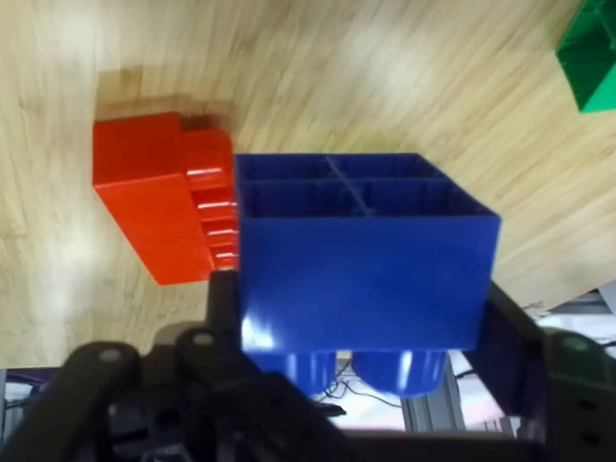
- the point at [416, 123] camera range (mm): 272
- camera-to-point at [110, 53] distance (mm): 204
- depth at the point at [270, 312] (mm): 139
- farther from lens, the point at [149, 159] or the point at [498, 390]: point at [149, 159]
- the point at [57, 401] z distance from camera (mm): 95
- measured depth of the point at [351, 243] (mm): 135
